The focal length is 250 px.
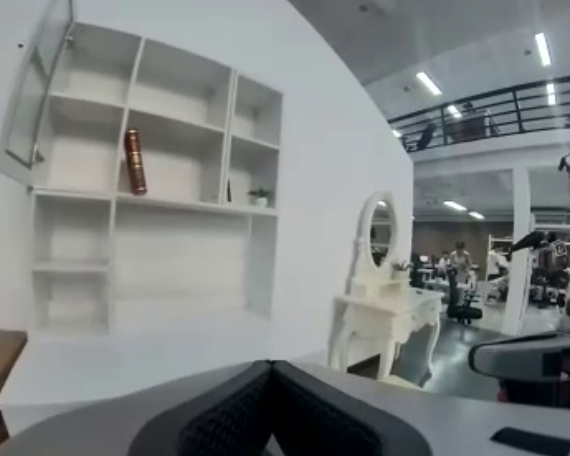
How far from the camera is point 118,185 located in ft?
2.465

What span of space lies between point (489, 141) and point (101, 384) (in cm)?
485.2

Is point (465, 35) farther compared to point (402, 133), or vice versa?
point (402, 133)

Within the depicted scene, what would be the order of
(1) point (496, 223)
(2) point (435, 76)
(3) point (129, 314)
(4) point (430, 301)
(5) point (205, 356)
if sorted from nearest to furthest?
(5) point (205, 356) < (3) point (129, 314) < (4) point (430, 301) < (2) point (435, 76) < (1) point (496, 223)

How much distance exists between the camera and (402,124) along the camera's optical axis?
14.701 feet

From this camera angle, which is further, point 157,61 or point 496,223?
point 496,223

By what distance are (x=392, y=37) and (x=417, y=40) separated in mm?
402

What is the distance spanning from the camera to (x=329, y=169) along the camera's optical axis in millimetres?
1688

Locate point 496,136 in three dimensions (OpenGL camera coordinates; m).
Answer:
(3.250, 1.426, -3.109)

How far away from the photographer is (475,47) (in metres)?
2.930

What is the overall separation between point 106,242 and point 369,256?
1.737m

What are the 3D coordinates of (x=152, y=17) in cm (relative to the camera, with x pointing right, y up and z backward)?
(-64.7, 107.3, -95.0)

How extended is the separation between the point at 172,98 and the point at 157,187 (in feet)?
1.471

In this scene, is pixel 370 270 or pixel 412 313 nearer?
pixel 412 313

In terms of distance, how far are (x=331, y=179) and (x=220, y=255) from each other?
91.7 cm

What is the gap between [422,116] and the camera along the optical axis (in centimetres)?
422.1

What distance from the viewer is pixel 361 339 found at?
186.8cm

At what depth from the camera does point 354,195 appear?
6.158 feet

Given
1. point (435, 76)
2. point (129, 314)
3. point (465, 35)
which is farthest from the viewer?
point (435, 76)

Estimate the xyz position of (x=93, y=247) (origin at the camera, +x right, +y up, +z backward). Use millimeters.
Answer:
(-821, -76, -903)

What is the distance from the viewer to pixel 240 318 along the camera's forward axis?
3.872 ft

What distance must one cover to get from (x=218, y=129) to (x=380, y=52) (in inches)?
158.41

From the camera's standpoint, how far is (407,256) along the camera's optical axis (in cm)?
246.1
